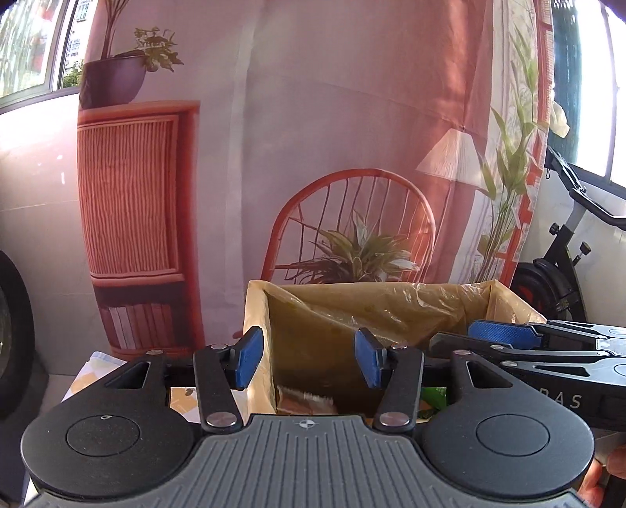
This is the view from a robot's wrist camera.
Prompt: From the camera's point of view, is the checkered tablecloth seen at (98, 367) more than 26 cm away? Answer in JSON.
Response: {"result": true}

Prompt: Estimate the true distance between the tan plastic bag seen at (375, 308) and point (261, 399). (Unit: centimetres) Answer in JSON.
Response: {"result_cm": 18.0}

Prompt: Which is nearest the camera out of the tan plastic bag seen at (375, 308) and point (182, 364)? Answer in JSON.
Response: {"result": "point (182, 364)"}

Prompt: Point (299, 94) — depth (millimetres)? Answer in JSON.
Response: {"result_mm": 417}

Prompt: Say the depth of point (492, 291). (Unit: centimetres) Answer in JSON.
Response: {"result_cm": 31.4}

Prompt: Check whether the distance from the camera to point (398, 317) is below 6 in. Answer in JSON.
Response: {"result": false}

